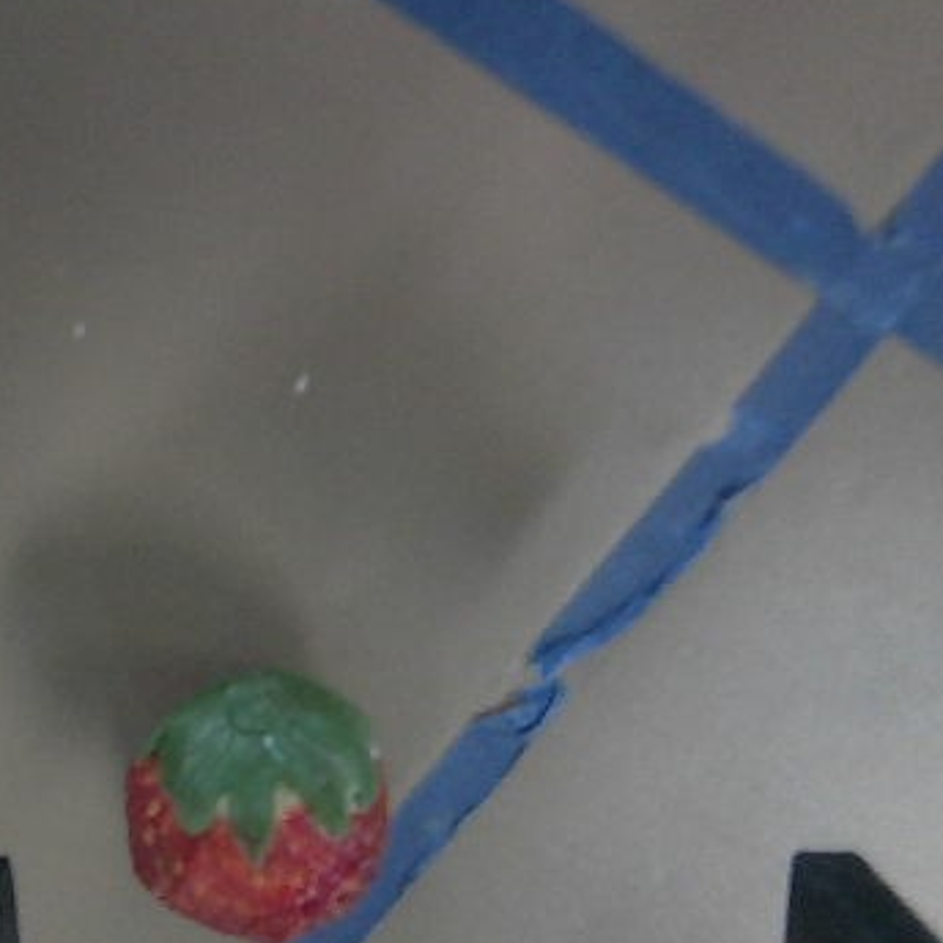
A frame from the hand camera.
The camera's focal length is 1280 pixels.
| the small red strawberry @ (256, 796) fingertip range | 1 inch |
